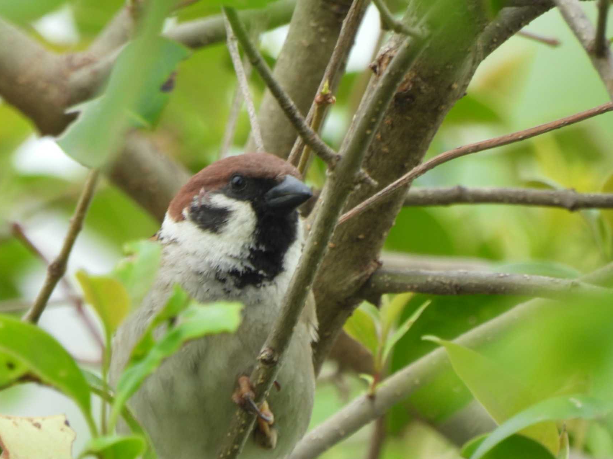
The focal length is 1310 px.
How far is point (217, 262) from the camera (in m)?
0.397
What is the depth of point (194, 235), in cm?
41.3
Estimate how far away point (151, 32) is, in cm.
20.3
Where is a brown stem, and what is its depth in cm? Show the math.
Location: (279, 91)
Edges: (223, 9), (331, 165)
Span in pixels = sqrt((331 - 223)^2 + (165 - 9)^2) = 190 px
Physical span ≈ 4.2 cm
Depth = focal length * physical span / span in pixels = 1310 * 4.2 / 190 = 29.0 cm
